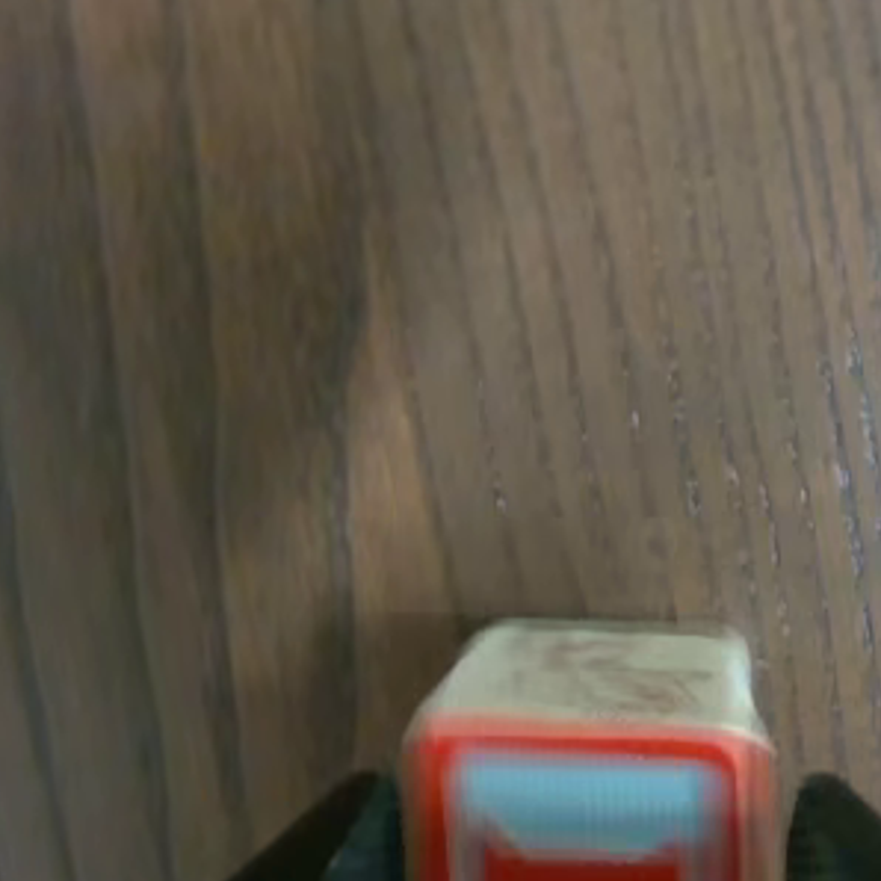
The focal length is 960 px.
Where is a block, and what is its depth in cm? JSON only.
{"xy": [589, 776], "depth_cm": 7.9}
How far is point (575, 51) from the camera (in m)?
0.105
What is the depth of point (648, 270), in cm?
10.7
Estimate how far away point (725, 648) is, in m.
0.104
